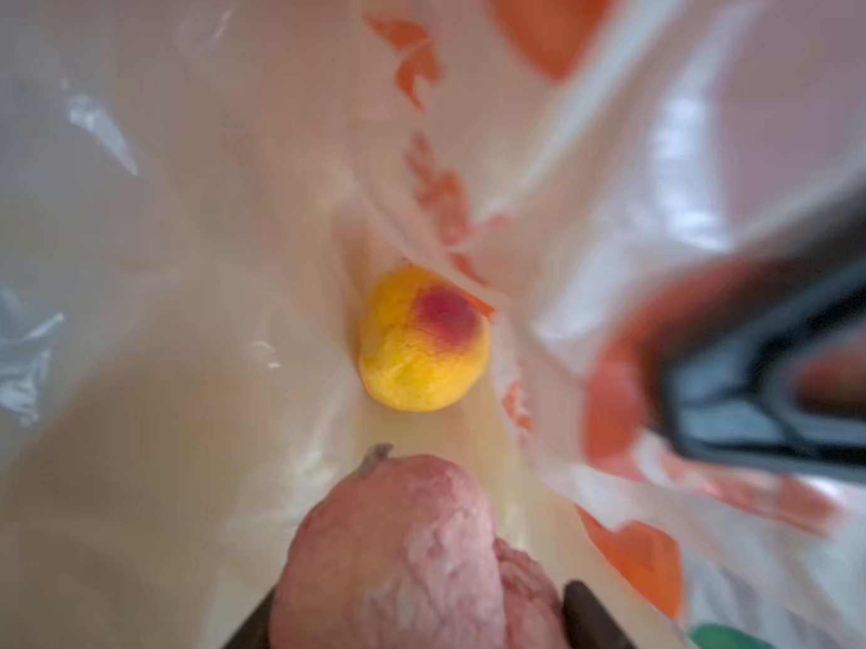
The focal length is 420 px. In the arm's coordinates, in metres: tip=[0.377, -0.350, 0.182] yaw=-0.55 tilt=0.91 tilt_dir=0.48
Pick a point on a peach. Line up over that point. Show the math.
Peach: at (426, 605)
Going straight down, the gripper lands at: (429, 602)
Error right in the image ≈ -0.015 m
Error up in the image ≈ 0.005 m
Image right, in the arm's axes = (cos(yaw), sin(yaw)) = (cos(-0.55), sin(-0.55)) = (0.853, -0.523)
Image up, in the arm's axes = (-sin(yaw), cos(yaw)) = (0.523, 0.853)
Move = error right × image right + error up × image up = -0.015 × (0.853, -0.523) + 0.005 × (0.523, 0.853) = (-0.010, 0.012) m
Target = tip + move = (0.377, -0.350) + (-0.010, 0.012) = (0.367, -0.338) m
Length of the move = √((-0.010)² + 0.012²) = 0.016 m
Already lined up (within 0.02 m)? 0.016 < 0.02, so yes
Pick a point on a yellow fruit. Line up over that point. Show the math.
Yellow fruit: at (422, 344)
Going straight down, the gripper lands at: (429, 602)
Error right in the image ≈ 0.045 m
Error up in the image ≈ 0.085 m
Image right, in the arm's axes = (cos(yaw), sin(yaw)) = (cos(-0.55), sin(-0.55)) = (0.853, -0.523)
Image up, in the arm's axes = (-sin(yaw), cos(yaw)) = (0.523, 0.853)
Move = error right × image right + error up × image up = 0.045 × (0.853, -0.523) + 0.085 × (0.523, 0.853) = (0.083, 0.049) m
Target = tip + move = (0.377, -0.350) + (0.083, 0.049) = (0.460, -0.301) m
Length of the move = √(0.083² + 0.049²) = 0.096 m
Already lined up (within 0.02 m)? 0.096 ≥ 0.02, so no
